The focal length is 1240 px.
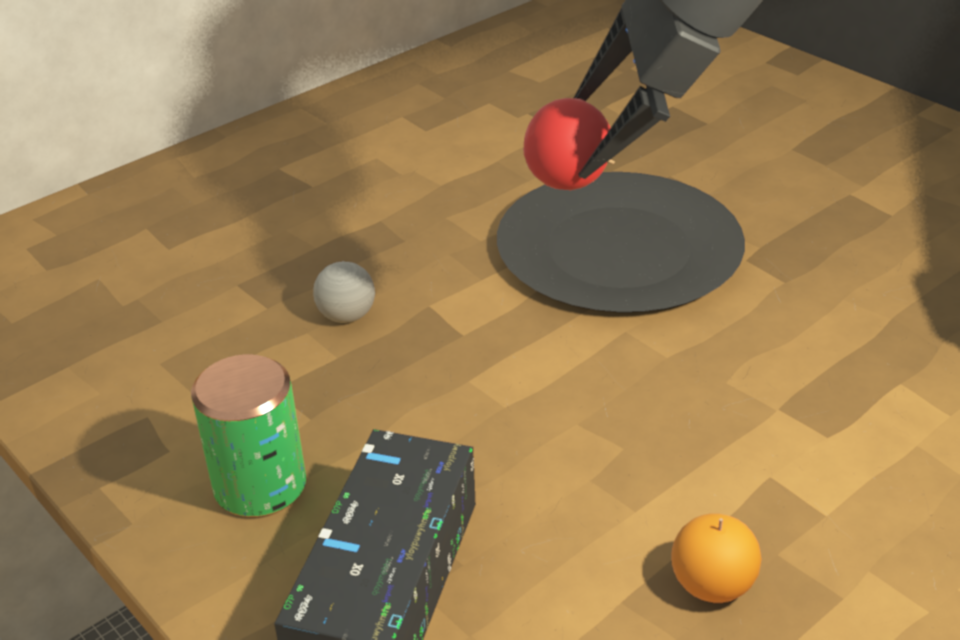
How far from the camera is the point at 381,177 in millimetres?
1359

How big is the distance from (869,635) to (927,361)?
1.041 feet

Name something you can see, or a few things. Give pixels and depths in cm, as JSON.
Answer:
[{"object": "can", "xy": [249, 434], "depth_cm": 90.8}, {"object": "ball", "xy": [344, 292], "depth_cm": 111.9}]

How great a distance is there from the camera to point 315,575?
2.741 ft

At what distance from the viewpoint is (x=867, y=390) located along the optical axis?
3.485ft

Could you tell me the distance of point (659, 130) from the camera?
4.670 feet

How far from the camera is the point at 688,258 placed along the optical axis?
121.6cm

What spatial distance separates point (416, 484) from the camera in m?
0.900

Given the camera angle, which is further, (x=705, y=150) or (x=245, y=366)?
(x=705, y=150)

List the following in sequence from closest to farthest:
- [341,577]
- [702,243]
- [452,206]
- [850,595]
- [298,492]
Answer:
[341,577] < [850,595] < [298,492] < [702,243] < [452,206]

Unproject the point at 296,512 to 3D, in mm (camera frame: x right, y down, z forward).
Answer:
(-144, 151, 969)

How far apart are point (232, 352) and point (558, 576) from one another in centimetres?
39.0

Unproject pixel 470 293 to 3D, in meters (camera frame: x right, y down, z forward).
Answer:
(-0.009, -0.025, 1.188)

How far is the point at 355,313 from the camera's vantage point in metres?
1.131

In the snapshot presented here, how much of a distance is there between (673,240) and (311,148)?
439 millimetres

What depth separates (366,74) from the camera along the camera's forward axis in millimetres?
1555

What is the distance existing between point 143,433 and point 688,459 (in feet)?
1.494

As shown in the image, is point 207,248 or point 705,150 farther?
point 705,150
